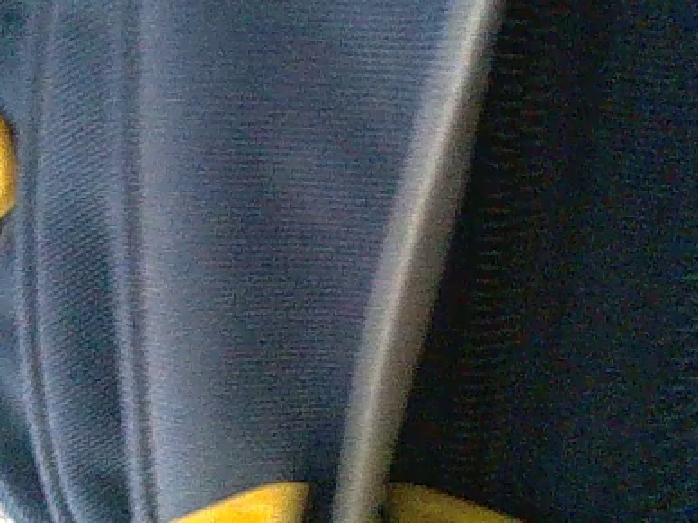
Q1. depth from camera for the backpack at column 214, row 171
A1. 8.5 centimeters

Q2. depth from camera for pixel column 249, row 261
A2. 8.5 centimeters

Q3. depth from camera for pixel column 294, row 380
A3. 8.6 centimeters

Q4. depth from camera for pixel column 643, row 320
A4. 7.6 centimeters

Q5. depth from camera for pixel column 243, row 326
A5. 8.6 centimeters

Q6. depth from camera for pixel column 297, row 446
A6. 8.6 centimeters

